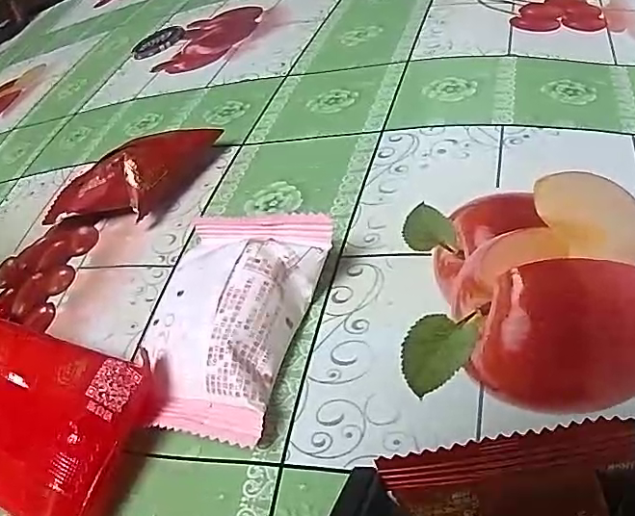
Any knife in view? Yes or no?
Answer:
No
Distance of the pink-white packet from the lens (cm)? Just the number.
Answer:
14.9
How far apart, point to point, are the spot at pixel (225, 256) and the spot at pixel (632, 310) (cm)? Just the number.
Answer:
11.1
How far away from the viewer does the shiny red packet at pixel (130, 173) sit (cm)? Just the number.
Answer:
21.4
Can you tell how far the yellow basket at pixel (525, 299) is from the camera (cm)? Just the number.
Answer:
Yellow basket not found
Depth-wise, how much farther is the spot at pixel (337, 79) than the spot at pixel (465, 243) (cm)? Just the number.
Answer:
9.6
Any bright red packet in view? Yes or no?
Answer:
Yes
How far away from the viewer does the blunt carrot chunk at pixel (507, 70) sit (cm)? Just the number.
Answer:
Can't see any blunt carrot chunk
